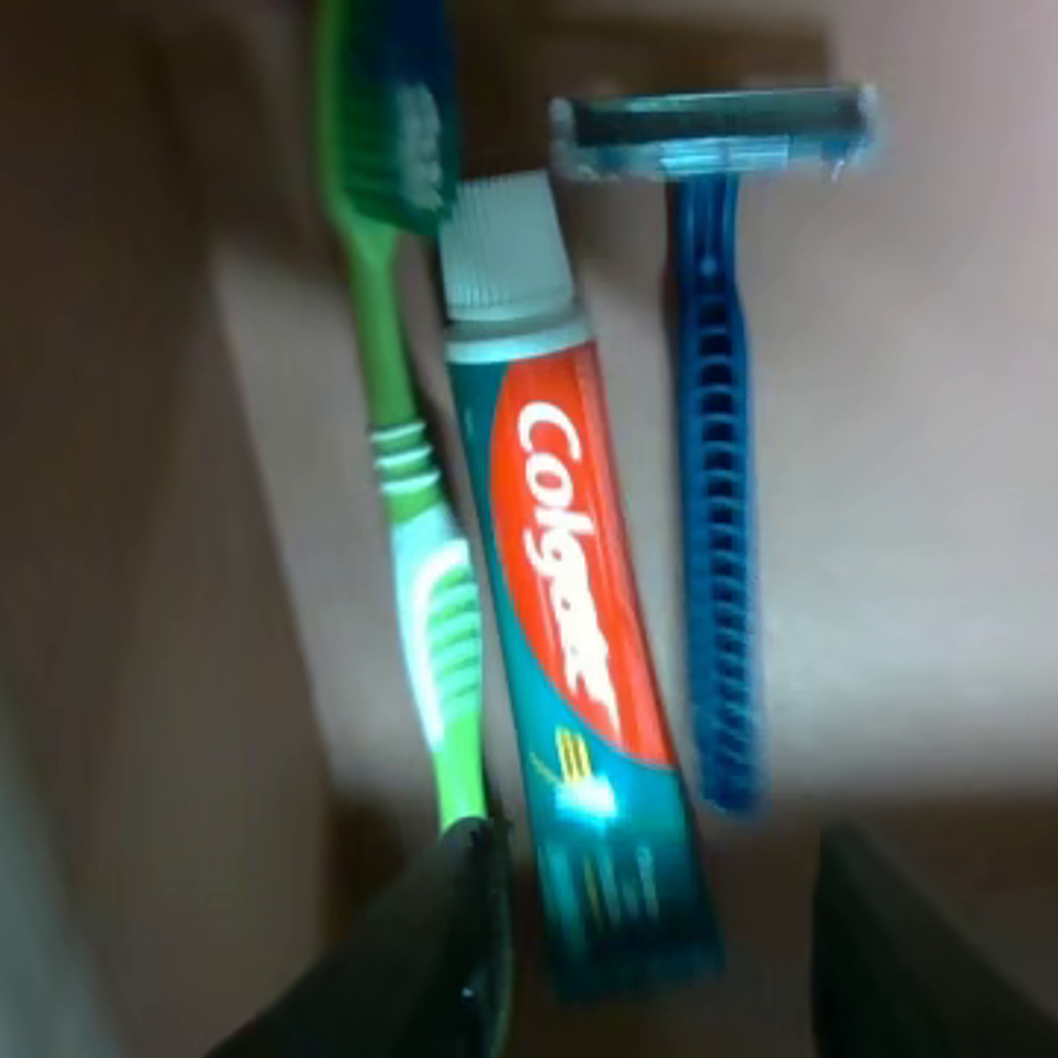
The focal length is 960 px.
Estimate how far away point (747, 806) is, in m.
0.180
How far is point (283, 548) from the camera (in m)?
0.155
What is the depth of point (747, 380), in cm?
15.1
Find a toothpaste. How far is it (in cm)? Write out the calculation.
Position in the image: (609, 812)
Edge pixels: (491, 596), (630, 572)
Size in the image = sqrt((630 - 491)^2 + (596 - 572)^2) = 141 px
Real size: about 2.2 cm
Depth = focal length * real size / size in the image = 960 * 2.2 / 141 = 15.0 cm
